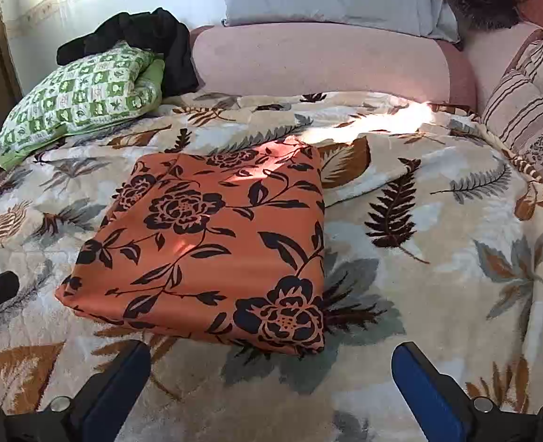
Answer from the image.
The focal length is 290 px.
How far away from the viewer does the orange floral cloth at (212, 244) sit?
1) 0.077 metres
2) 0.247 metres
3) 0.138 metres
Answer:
2
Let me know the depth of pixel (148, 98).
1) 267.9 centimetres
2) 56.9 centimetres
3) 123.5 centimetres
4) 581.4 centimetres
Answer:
2
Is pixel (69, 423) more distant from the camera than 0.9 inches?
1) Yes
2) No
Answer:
1
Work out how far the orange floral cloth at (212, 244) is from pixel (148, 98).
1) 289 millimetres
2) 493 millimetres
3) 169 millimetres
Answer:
2
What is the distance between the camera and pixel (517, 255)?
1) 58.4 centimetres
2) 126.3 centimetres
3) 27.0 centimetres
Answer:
3
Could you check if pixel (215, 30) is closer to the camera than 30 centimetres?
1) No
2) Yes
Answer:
1
